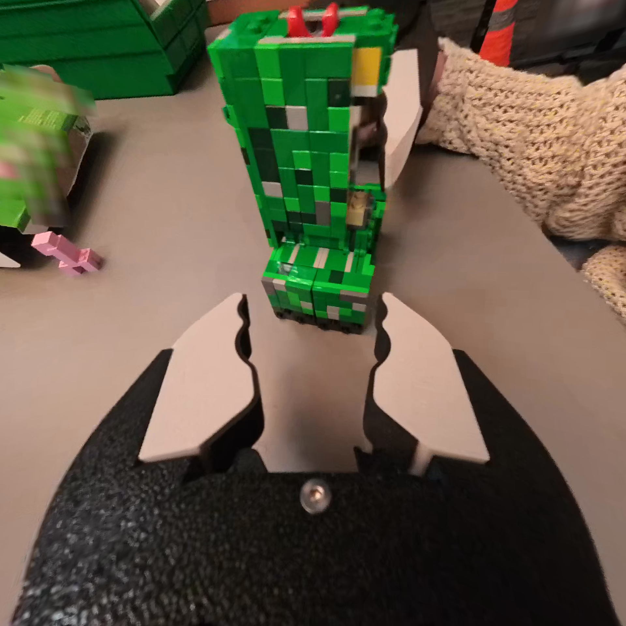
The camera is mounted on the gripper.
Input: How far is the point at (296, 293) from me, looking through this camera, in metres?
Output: 0.151 metres.
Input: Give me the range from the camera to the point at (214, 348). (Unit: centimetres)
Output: 9.0 centimetres.
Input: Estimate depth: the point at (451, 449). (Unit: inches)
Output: 2.4 inches.
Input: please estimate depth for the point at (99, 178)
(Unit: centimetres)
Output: 31.0 centimetres.
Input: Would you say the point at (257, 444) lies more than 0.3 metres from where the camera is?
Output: No.
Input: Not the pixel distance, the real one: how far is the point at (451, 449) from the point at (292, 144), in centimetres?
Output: 11.4 centimetres.
